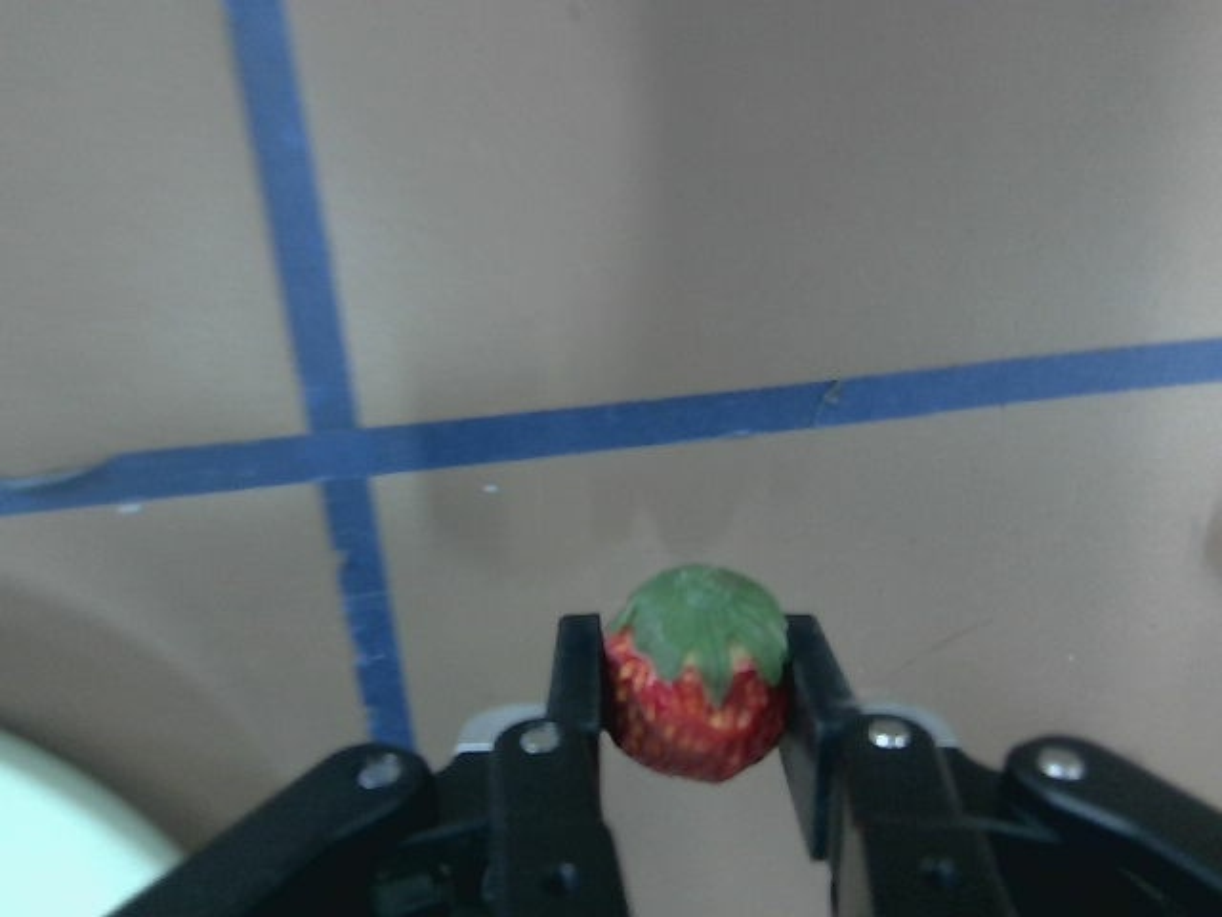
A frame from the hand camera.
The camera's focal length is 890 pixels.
Q1. Suppose a camera move to centre the blue tape at pixel (913, 392) is too large. Which side of centre will the blue tape at pixel (913, 392) end up on, left or right?
A. right B. left
A1. B. left

Q2. Seen by the camera, which item is not farther right, the blue tape at pixel (913, 392) or the strawberry at pixel (697, 648)?
A. the strawberry B. the blue tape
A2. A. the strawberry

